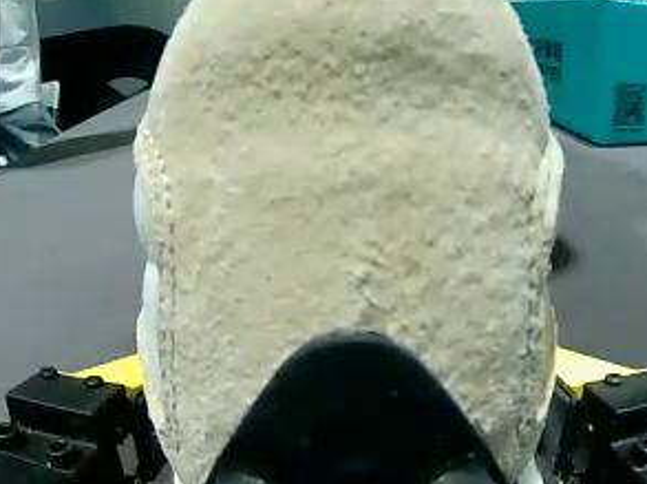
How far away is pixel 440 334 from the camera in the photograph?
6.4 cm

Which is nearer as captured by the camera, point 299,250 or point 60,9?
point 299,250

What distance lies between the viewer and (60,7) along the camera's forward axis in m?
2.28

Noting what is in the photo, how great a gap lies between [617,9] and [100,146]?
544 mm

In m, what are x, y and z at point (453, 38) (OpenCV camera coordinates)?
(0.020, -0.031, 0.064)

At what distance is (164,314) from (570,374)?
0.08 metres

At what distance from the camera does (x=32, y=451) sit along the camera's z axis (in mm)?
63

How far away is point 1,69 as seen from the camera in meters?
1.16

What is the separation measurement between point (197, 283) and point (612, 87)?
0.43m

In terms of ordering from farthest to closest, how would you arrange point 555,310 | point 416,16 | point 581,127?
point 581,127
point 555,310
point 416,16

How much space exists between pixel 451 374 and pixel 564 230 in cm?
20.9

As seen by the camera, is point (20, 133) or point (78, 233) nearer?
point (78, 233)

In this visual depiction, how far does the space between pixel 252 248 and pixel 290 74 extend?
1.01 inches

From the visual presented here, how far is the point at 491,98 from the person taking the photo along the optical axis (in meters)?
0.07

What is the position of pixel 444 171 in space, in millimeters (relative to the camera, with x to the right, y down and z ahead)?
(17, -10, 65)

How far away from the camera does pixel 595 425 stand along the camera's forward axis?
6.9cm

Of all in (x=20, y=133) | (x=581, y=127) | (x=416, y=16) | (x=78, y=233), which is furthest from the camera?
(x=20, y=133)

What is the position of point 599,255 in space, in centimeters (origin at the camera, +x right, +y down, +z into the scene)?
(14.0, 1.0, 21.0)

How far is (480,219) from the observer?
6.5 centimetres

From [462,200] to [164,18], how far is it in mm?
2744

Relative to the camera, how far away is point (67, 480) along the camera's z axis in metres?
0.06

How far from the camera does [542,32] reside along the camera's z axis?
17.66 inches

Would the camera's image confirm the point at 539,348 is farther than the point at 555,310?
No
